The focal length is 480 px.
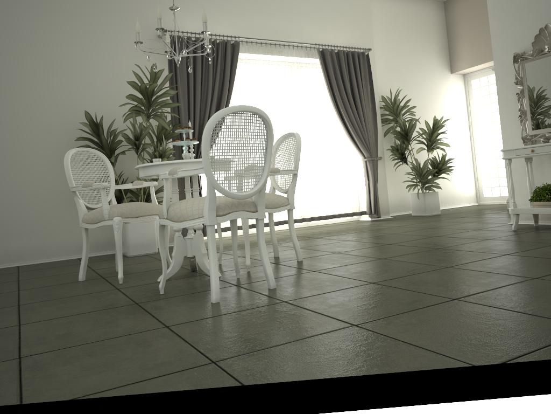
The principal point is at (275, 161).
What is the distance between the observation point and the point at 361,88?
23.6ft

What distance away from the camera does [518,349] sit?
153 centimetres

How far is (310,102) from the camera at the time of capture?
692 cm

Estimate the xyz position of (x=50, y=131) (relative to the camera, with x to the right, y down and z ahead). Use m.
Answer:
(-2.52, -0.34, 5.33)

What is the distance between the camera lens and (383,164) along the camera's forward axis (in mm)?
7605

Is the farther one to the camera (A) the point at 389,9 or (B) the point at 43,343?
(A) the point at 389,9

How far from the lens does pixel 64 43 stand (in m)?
5.48

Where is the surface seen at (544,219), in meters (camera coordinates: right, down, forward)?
(2.80, 0.59, 4.94)

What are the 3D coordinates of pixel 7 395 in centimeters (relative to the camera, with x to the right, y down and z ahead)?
(-84, 73, 149)

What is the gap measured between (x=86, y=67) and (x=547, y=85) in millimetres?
5037

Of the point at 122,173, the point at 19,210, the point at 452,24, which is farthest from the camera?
the point at 452,24

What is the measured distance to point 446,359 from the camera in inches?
59.0

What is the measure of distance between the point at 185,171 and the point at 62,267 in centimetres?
274

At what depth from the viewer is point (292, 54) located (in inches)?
271

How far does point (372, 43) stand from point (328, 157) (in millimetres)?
2136

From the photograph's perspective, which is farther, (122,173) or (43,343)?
(122,173)

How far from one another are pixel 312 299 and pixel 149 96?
3397mm

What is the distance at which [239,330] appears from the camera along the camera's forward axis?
2002 millimetres

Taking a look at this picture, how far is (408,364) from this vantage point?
1479 millimetres

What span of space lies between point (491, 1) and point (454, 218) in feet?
9.31

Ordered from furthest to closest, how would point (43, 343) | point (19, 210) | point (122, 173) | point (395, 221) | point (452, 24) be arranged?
point (452, 24), point (395, 221), point (122, 173), point (19, 210), point (43, 343)

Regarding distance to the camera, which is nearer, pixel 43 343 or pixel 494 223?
pixel 43 343

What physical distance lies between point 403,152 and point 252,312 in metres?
5.77
